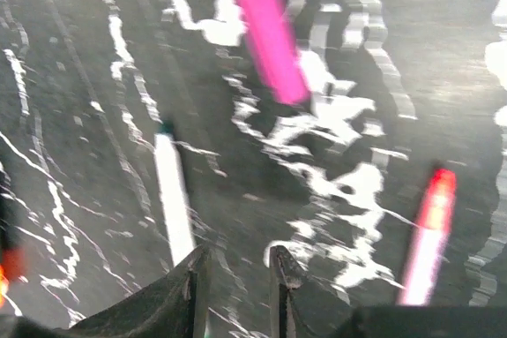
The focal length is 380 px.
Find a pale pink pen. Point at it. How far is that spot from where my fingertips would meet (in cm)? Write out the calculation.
Where the fingertips would meet: at (237, 254), depth ~ 14.9 cm
Pale pink pen: at (435, 217), depth ~ 16.5 cm
Ahead = object depth - fingertip depth = 16.5 - 14.9 = 1.6 cm
Right of the fingertips ~ 8.5 cm
Down from the fingertips ~ -1.4 cm
Total distance = sqrt(ahead**2 + right**2 + down**2) = sqrt(1.6**2 + 8.5**2 + (-1.4)**2) = 8.8 cm
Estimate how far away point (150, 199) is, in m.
0.184
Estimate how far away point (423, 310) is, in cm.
3.5
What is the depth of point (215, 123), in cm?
15.8
